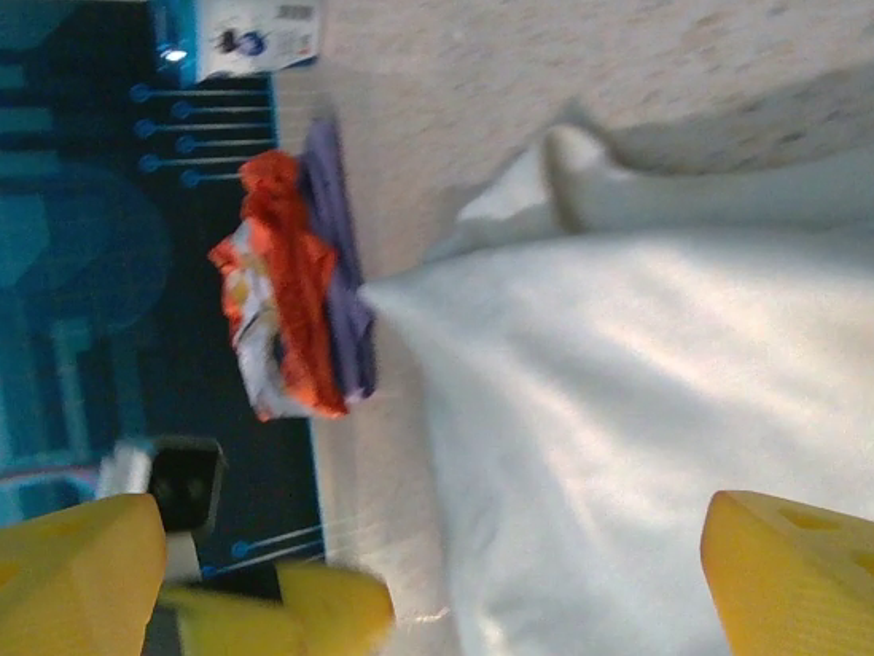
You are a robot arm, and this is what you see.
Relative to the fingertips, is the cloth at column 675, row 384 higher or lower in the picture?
Higher.

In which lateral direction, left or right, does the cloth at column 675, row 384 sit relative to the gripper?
Right.

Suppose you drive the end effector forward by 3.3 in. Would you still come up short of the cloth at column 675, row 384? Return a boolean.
False

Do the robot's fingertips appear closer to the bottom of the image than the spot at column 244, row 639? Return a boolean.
False.

